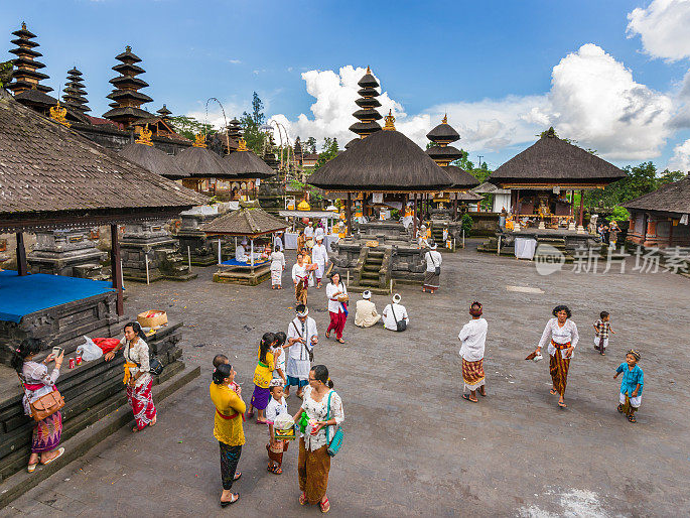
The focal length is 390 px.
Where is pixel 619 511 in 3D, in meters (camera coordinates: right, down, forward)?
(3.09, 2.83, 4.35)

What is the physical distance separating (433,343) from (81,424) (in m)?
6.92

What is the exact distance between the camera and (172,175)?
1919cm

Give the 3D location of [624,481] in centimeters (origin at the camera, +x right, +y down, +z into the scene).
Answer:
(349, 277, 483)

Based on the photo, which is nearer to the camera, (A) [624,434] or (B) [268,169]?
(A) [624,434]

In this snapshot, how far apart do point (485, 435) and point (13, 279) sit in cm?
879

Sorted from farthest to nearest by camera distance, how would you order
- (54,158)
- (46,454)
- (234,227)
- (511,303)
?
(234,227), (511,303), (54,158), (46,454)

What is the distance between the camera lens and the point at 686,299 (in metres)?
13.5

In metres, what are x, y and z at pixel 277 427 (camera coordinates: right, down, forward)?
(-0.77, 1.94, 4.56)

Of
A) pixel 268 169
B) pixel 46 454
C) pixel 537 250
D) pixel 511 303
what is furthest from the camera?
pixel 268 169

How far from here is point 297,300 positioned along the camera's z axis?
12555 mm

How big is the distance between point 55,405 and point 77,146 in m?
4.38

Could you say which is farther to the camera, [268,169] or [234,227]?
[268,169]

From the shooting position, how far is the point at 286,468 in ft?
16.7

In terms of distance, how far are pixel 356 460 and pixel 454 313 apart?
725 cm

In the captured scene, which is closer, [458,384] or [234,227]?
[458,384]

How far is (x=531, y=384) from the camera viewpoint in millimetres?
7363

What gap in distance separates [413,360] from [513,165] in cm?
1833

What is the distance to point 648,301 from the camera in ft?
43.3

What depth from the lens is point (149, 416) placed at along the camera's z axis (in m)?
6.00

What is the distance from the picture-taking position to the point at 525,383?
7.40 meters

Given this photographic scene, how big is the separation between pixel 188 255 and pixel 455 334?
492 inches

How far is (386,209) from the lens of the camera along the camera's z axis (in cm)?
1968
